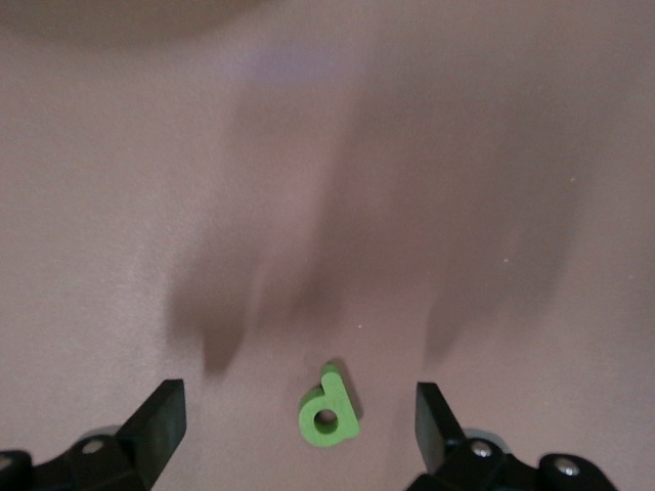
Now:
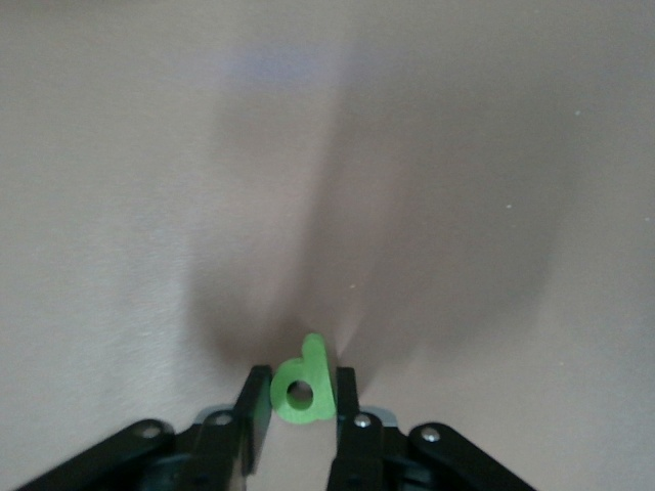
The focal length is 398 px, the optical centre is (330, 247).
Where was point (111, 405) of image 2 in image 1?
hidden
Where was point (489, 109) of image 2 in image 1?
[493, 174]
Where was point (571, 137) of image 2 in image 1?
[566, 201]
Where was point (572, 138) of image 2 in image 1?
[566, 202]
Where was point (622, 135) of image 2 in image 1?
[612, 202]
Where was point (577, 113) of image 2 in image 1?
[572, 180]
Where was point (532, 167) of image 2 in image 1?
[529, 226]
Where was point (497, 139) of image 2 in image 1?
[499, 201]
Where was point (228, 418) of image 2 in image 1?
on the gripper
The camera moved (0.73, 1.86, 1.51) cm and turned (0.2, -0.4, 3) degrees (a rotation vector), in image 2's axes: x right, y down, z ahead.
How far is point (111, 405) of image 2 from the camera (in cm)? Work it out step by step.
Match in image 1: hidden, so can't triangulate
Depth ≈ 15.5 cm
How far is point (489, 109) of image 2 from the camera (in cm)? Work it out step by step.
Match in image 1: (493, 174)
Lens distortion: small
With the camera's turn undone = (493, 174) rotated by (-0.2, 0.4, -3) degrees = (492, 167)
Disparity in y = 167 - 109 = 58 px
Pixels from centre = 167 - 247 = -80 px
Depth = (focal length * move down - pixels from centre * move ahead) / disparity = (398 * 1.86 - (-80) * 1.51) / 58 = (740.28 - (-120.8)) / 58 = 861.08 / 58 = 14.8 cm
